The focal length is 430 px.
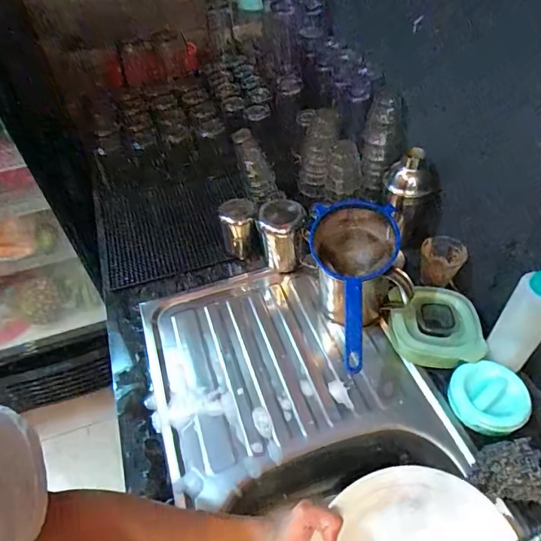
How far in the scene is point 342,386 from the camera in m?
0.65

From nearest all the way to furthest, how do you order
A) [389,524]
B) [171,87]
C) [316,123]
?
[389,524]
[316,123]
[171,87]

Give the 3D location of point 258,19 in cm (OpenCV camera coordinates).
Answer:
(-3.3, -66.3, 114.1)

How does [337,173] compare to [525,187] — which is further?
[337,173]

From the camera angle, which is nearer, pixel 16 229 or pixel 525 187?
pixel 525 187

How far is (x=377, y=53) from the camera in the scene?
813mm

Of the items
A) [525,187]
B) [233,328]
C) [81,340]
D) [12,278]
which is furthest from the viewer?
[81,340]

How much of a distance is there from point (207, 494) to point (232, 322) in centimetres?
27.5

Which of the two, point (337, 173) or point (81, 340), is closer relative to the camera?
point (337, 173)

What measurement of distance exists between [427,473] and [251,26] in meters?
1.18

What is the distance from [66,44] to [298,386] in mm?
1139

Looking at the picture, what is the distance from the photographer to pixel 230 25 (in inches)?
48.11

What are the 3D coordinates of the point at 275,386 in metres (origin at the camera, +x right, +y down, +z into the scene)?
(0.007, 0.178, 0.659)

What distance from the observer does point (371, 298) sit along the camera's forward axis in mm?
722

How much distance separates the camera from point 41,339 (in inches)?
54.61

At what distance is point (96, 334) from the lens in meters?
1.43

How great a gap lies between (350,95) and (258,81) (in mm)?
282

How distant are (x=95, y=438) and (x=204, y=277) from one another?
997 mm

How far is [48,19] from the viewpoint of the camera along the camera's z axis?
119.6cm

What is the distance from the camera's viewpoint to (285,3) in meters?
0.90

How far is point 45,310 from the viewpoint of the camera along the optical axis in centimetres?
136.9

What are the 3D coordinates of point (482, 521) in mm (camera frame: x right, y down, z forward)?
(213, 252, 432)

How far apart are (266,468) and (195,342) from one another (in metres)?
0.24
